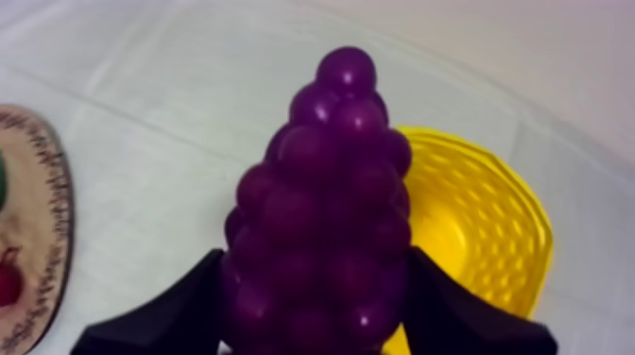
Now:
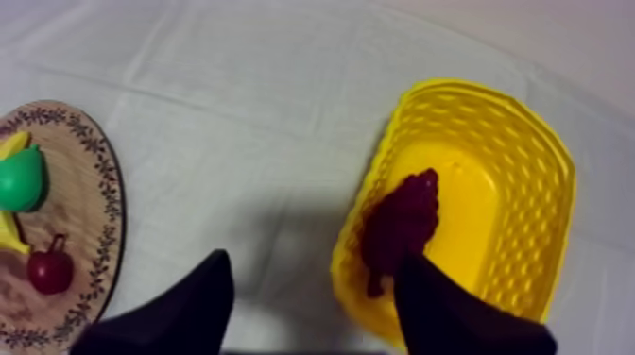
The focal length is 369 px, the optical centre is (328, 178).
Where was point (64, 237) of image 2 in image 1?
[16, 250]
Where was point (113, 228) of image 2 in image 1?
[60, 249]
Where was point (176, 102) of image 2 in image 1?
[131, 120]
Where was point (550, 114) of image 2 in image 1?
[539, 159]
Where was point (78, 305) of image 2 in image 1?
[26, 320]
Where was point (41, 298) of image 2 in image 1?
out of view
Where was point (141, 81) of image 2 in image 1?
[100, 93]
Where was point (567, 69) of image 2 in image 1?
[564, 109]
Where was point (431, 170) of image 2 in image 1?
moved
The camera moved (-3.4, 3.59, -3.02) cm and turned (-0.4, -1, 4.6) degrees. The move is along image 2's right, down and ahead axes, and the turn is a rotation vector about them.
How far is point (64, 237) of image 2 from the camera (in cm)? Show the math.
Match in image 1: (16, 250)
Lens distortion: too large to triangulate
Depth: about 30.9 cm
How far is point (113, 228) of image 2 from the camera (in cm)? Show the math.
Match in image 1: (60, 249)
Lens distortion: too large to triangulate
Depth: about 31.0 cm
